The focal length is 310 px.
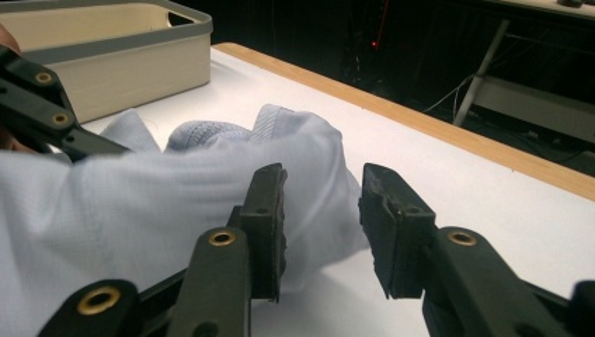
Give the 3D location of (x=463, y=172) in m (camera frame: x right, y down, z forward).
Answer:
(0.185, 0.004, 0.337)

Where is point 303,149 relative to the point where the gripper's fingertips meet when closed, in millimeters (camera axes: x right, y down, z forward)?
(-6, -15, 29)

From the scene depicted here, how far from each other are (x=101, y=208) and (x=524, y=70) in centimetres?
176.4

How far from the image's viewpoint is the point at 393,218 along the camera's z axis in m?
0.075

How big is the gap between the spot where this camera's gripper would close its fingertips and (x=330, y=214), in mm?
40

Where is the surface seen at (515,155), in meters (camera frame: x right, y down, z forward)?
(0.299, -0.018, 0.413)

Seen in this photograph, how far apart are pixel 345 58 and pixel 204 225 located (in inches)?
70.48

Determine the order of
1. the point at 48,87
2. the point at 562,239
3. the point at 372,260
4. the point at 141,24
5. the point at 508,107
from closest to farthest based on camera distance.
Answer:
the point at 48,87 < the point at 372,260 < the point at 562,239 < the point at 141,24 < the point at 508,107

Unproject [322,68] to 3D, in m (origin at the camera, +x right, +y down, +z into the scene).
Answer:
(0.137, -0.546, 1.659)

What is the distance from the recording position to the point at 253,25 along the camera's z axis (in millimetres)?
1425

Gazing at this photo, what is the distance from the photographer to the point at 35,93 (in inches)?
5.09

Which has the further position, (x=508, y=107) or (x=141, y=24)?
(x=508, y=107)

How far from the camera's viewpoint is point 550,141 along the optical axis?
1.704 meters

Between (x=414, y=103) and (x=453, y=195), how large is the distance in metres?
1.598

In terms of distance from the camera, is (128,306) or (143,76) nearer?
(128,306)

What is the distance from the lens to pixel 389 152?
1.169ft

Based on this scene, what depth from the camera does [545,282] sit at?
23.2 cm

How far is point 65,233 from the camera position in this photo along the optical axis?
0.108m

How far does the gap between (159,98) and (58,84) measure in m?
0.291

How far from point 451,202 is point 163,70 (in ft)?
1.211

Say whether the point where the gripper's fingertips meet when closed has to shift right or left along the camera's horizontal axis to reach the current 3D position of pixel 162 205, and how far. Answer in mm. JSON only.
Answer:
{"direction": "left", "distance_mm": 56}

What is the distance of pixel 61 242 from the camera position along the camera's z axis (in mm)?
107

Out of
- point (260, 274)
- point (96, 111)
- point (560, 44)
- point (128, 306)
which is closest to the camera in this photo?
point (128, 306)

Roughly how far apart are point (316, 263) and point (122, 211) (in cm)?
9.2

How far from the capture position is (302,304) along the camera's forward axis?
20.3 cm

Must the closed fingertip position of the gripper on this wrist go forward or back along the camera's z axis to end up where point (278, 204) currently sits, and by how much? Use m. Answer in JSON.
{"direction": "back", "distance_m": 0.034}
